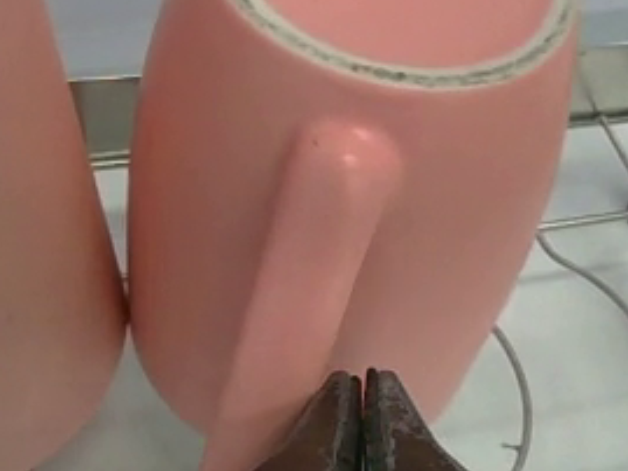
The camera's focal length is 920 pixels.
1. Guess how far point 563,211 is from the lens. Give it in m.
approximately 0.32 m
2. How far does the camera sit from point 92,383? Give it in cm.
approximately 18 cm
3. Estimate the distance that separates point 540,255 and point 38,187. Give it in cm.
approximately 20 cm
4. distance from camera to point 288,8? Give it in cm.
approximately 13 cm
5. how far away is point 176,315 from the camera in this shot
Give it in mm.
approximately 164 mm
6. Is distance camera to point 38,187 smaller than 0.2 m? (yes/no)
yes
